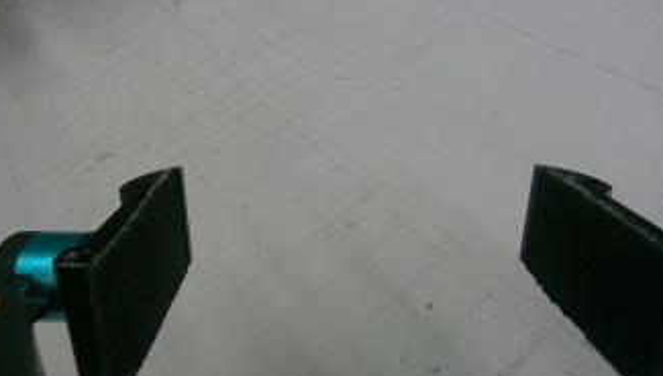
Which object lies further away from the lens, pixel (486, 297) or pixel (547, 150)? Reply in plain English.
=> Between pixel (486, 297) and pixel (547, 150), the object deeper in the scene is pixel (547, 150).
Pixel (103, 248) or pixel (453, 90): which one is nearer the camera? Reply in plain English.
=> Measured from the camera, the closer of pixel (103, 248) and pixel (453, 90) is pixel (103, 248).
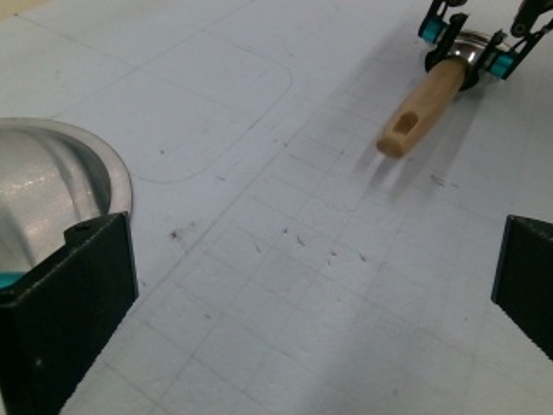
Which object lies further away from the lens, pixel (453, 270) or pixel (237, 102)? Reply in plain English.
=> Between pixel (453, 270) and pixel (237, 102), the object deeper in the scene is pixel (237, 102).
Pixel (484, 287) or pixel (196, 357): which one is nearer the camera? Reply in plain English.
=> Measured from the camera, the closer of pixel (484, 287) and pixel (196, 357) is pixel (196, 357).
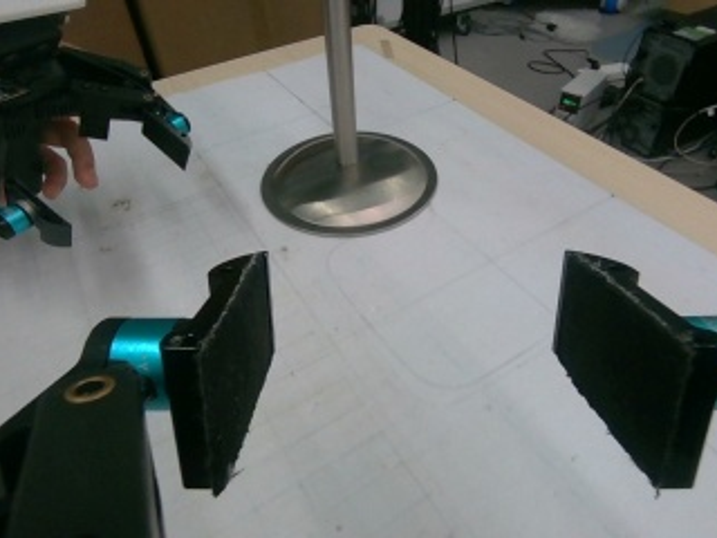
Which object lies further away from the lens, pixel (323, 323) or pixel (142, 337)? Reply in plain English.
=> Between pixel (323, 323) and pixel (142, 337), the object deeper in the scene is pixel (323, 323).
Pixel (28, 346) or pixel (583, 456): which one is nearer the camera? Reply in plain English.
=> Measured from the camera, the closer of pixel (28, 346) and pixel (583, 456) is pixel (583, 456).
